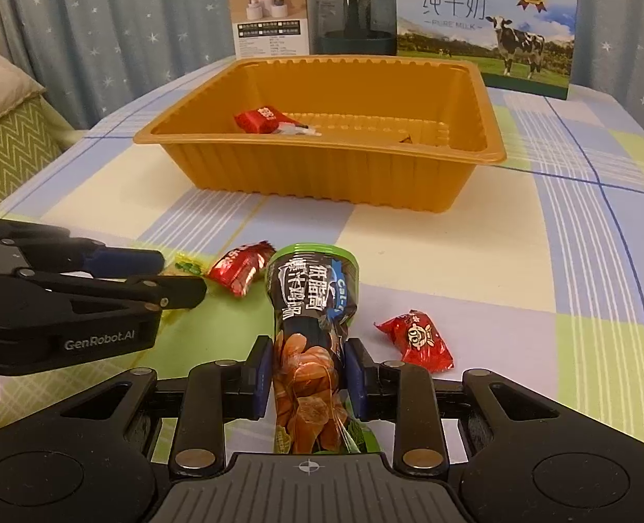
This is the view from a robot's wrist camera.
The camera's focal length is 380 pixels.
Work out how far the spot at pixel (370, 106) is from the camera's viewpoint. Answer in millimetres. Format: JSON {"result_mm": 397}
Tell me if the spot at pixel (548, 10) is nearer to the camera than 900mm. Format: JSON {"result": true}
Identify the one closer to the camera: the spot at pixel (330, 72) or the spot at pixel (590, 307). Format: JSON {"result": "spot at pixel (590, 307)"}
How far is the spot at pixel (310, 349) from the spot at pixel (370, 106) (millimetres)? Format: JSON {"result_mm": 337}
